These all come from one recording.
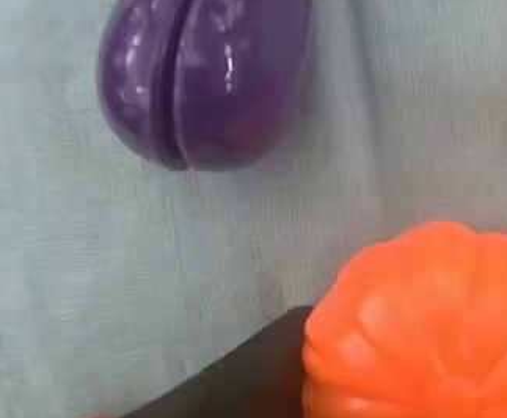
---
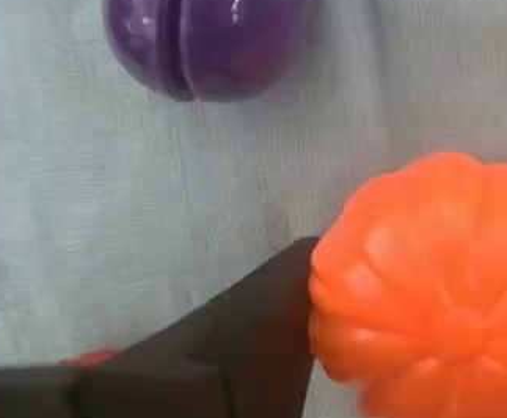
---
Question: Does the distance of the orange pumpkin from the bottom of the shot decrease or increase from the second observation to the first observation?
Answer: decrease

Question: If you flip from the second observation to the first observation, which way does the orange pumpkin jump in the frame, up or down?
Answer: down

